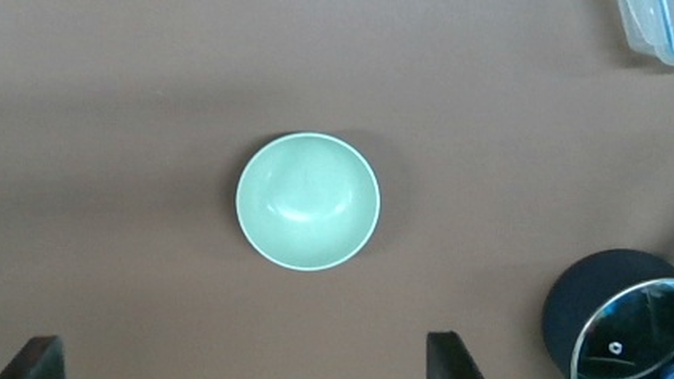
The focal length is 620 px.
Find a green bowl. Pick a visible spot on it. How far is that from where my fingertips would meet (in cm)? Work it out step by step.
Where the fingertips would meet: at (247, 341), depth: about 16.4 cm
Green bowl: at (307, 198), depth: about 62.8 cm
Ahead = object depth - fingertip depth = 62.8 - 16.4 = 46.4 cm
Right of the fingertips: about 3.0 cm
Down from the fingertips: about 2.3 cm
Straight-line distance = sqrt(ahead^2 + right^2 + down^2) = sqrt(46.4^2 + 3.0^2 + 2.3^2) = 46.6 cm
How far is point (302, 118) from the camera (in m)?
0.617
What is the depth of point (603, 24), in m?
0.591
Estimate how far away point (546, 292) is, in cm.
64.8
